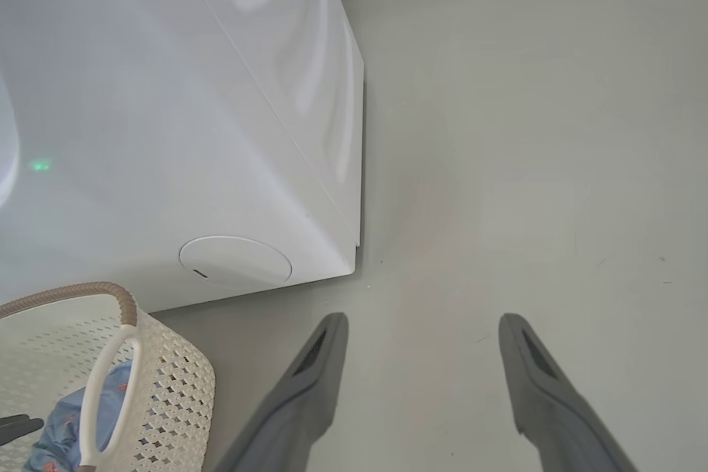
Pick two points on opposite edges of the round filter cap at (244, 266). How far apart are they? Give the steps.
Actual size ≈ 10.8 cm
Opposite edges: (185, 244), (286, 282)
Size in pixels = √((286 - 185)² + (282 - 244)²) = 108 px
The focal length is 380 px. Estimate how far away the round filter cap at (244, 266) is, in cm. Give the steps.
Distance from the camera = focal length · actual size / size in pixels = 380 · 10.8 / 108 = 38.0 cm
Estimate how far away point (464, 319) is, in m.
0.372
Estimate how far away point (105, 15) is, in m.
0.180
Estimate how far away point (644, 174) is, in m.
0.401
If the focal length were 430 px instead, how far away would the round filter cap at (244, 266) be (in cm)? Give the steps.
Distance from the camera = focal length · actual size / size in pixels = 430 · 10.8 / 108 = 43.0 cm
